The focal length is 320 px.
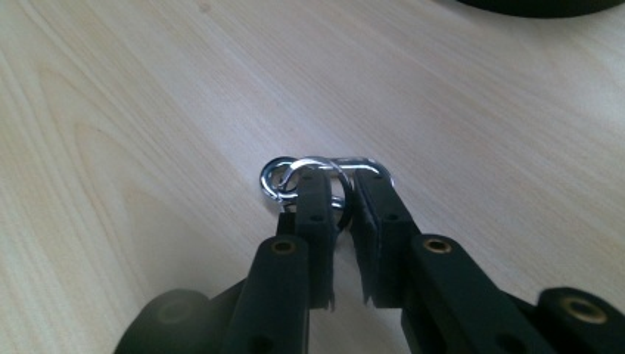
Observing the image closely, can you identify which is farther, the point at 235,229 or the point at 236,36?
the point at 236,36

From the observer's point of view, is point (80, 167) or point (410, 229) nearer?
point (410, 229)

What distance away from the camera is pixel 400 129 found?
132 millimetres

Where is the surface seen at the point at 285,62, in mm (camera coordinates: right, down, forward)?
(-12, -52, 147)

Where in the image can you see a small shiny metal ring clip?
(327, 164)

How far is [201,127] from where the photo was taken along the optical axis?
13.5 centimetres

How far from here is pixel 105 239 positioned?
11.9 cm

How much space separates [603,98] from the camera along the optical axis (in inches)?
5.29

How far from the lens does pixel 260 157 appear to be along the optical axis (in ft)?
0.424

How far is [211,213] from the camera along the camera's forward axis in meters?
0.121

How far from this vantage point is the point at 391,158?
12.8cm

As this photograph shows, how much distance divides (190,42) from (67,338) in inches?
5.13

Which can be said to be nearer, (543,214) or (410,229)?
(410,229)

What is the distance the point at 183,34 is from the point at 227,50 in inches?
1.01

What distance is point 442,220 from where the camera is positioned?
118 millimetres

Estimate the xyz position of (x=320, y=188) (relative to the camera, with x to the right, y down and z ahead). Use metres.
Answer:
(0.002, 0.003, 0.088)

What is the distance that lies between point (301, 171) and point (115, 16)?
13.8 centimetres

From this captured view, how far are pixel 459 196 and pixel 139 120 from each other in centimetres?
13.5
